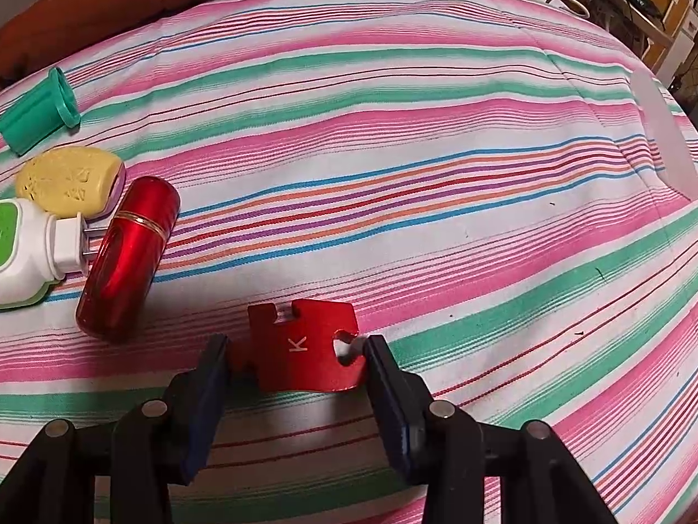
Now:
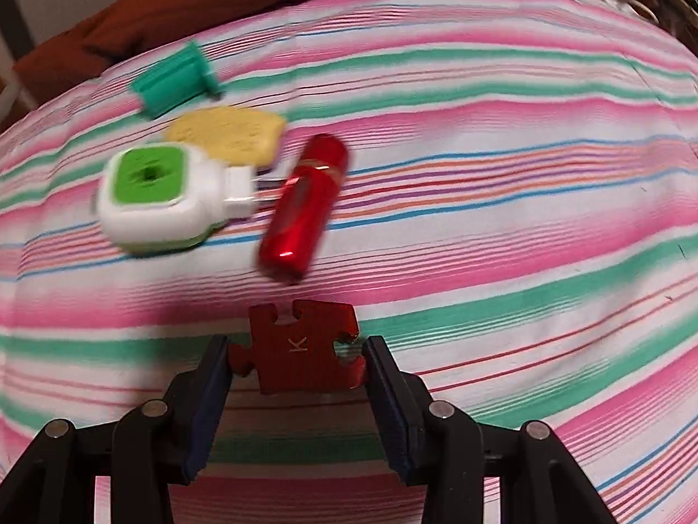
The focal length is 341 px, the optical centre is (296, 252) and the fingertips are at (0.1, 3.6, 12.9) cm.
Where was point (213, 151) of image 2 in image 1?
[48, 201]
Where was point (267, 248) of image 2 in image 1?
[81, 313]
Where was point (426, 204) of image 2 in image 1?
[264, 247]
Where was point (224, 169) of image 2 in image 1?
[51, 225]
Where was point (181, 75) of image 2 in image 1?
[38, 110]
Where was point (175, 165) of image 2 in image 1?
[8, 224]
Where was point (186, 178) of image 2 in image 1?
[17, 238]
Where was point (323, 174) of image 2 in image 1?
[139, 225]
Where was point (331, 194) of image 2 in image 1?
[153, 244]
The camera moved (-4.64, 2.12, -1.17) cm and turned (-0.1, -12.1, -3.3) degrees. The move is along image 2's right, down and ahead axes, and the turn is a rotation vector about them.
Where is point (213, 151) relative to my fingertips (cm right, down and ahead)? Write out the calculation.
Same point in image 1: (48, 201)
Lens distortion: too large to triangulate
Estimated depth ≈ 17.2 cm
Right of the camera ≈ -4.4 cm
Down from the camera ≈ -5.4 cm
From the fingertips = (right, down, depth) - fingertips = (-4.4, -5.4, 17.2) - (0.1, 3.6, 12.9) = (-4.5, -9.0, 4.3) cm
Would the fingertips close on that exact spot? no
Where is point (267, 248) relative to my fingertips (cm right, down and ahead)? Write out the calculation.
Same point in image 1: (81, 313)
Lens distortion: too large to triangulate
Estimated depth ≈ 14.1 cm
Right of the camera = (x - centre x) · depth / focal length = (267 - 296) · 14.1 / 341 = -1.2 cm
Down from the camera = (y - centre y) · depth / focal length = (248 - 252) · 14.1 / 341 = -0.2 cm
From the fingertips = (right, down, depth) - fingertips = (-1.2, -0.2, 14.1) - (0.1, 3.6, 12.9) = (-1.3, -3.8, 1.2) cm
Would the fingertips close on that exact spot? no
